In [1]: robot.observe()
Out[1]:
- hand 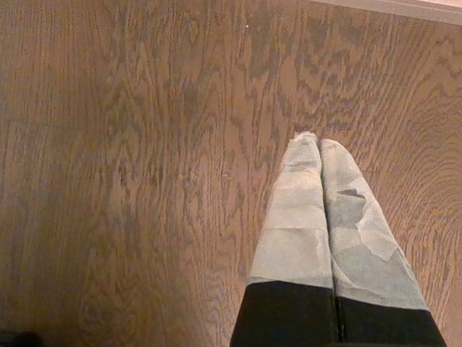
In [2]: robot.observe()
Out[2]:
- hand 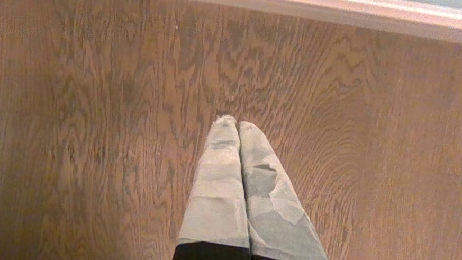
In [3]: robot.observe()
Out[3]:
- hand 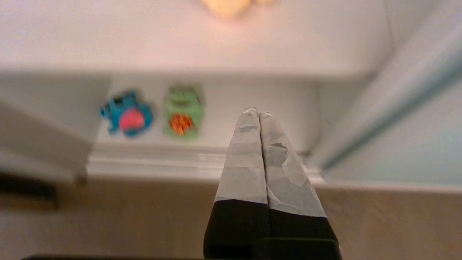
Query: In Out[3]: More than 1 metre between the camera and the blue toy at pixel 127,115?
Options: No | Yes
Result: No
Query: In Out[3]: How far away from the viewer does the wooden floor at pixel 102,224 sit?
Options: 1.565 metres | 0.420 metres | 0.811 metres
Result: 0.811 metres
